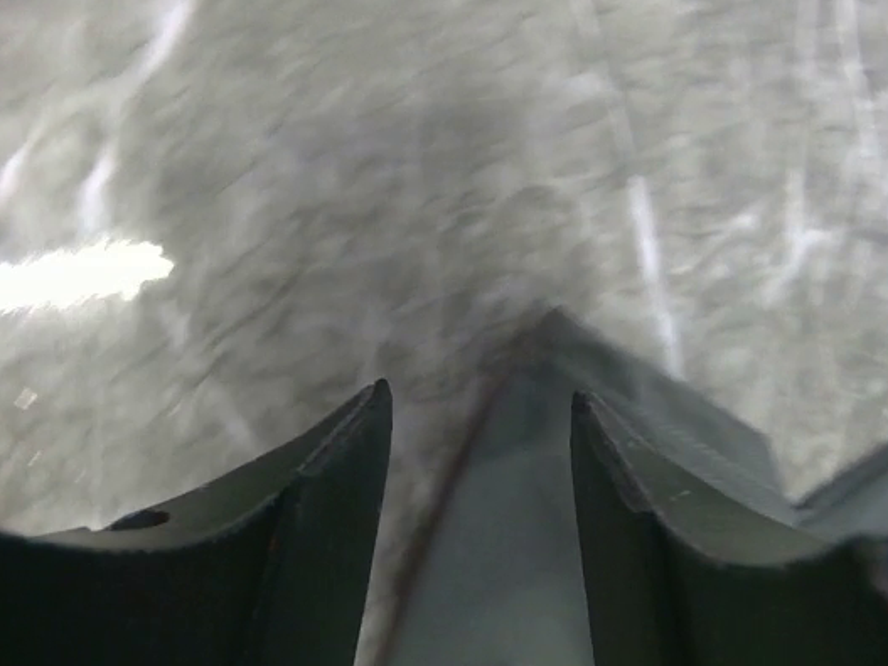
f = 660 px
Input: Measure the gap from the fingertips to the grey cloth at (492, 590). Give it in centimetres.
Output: 7.3 centimetres, roughly.
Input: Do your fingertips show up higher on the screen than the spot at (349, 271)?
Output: No.
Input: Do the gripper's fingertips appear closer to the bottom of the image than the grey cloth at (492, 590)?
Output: No.
